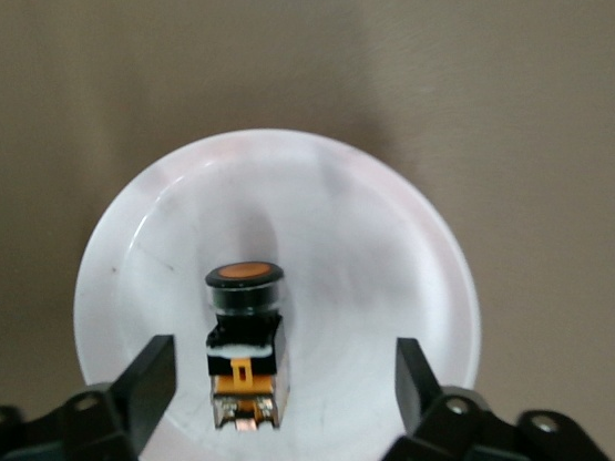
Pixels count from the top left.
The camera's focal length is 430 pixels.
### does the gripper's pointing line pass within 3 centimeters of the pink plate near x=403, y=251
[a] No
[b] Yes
a

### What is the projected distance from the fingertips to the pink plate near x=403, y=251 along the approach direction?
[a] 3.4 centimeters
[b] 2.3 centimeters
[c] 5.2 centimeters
a

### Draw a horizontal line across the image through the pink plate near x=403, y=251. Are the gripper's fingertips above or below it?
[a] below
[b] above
a

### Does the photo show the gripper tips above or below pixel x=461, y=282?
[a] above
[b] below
b

